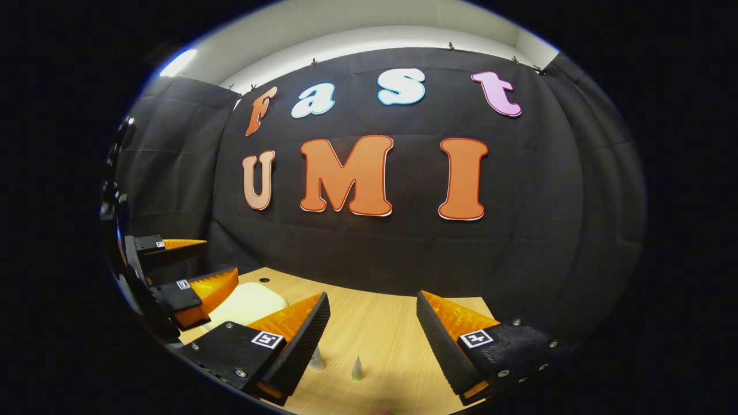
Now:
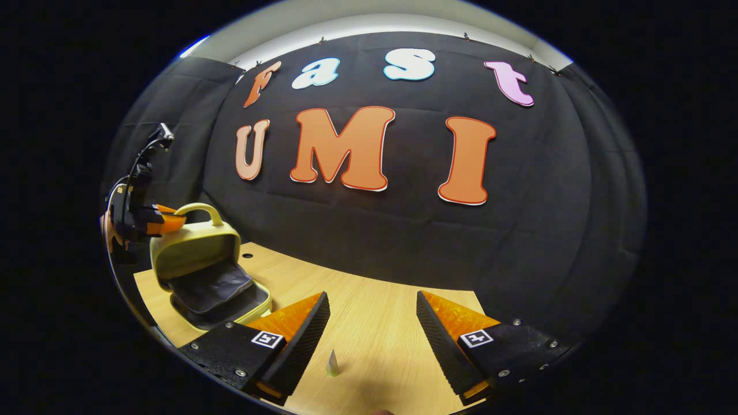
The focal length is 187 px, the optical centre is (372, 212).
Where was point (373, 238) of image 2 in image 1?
[383, 257]
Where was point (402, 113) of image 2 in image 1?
[399, 139]
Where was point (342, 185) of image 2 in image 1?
[351, 212]
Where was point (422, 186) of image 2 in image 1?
[423, 208]
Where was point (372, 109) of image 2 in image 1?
[371, 138]
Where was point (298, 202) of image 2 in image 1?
[311, 228]
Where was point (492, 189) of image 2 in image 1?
[488, 204]
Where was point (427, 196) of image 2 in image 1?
[429, 216]
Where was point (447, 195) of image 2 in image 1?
[447, 213]
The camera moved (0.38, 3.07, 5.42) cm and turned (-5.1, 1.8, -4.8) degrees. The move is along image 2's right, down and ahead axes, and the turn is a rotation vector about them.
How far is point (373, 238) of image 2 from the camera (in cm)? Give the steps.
Same point in image 1: (383, 257)
Lens distortion: too large to triangulate
Estimated depth ≈ 61.6 cm
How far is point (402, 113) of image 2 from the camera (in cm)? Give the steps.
Same point in image 1: (399, 139)
Lens distortion: too large to triangulate
Estimated depth ≈ 47.8 cm
